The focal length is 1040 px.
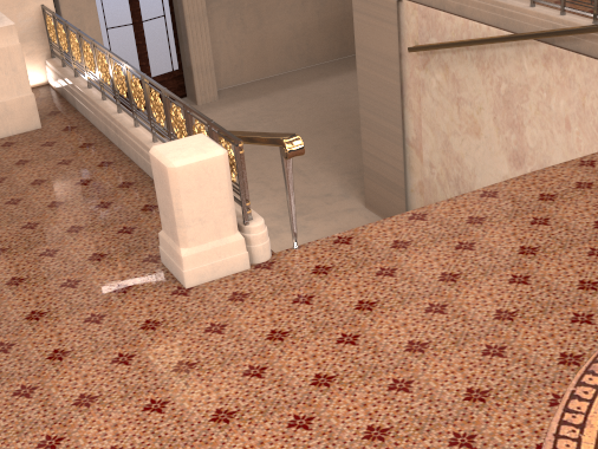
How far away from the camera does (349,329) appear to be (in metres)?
5.81

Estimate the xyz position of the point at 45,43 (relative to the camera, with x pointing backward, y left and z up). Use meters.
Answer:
(-10.57, 2.57, 1.83)

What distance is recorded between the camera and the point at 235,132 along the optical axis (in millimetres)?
7241

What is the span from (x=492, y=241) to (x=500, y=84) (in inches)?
186

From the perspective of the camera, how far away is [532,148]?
1077cm

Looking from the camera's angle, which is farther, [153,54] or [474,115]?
[153,54]

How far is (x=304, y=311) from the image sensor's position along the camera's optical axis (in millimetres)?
6030

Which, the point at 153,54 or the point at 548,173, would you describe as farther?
the point at 153,54

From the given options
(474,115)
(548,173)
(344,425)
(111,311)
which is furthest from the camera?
(474,115)

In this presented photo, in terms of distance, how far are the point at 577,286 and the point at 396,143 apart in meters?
7.23

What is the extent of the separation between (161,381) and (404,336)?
1.34 metres

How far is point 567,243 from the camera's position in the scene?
6.48 meters

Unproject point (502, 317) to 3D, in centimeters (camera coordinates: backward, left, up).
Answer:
(-578, -112, -51)

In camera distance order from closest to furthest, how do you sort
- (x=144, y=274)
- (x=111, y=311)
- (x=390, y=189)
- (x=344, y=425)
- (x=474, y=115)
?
(x=344, y=425) < (x=111, y=311) < (x=144, y=274) < (x=474, y=115) < (x=390, y=189)

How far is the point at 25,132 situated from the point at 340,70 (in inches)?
445

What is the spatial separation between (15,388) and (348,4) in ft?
52.0

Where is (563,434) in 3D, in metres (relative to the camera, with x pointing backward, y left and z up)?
(-4.82, -1.21, -0.97)

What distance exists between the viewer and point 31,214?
303 inches

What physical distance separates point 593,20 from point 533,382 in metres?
5.38

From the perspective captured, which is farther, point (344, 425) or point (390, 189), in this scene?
point (390, 189)

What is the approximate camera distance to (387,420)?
5.01m

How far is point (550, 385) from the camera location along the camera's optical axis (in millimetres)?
5159

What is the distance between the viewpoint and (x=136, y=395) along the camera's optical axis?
5.39m
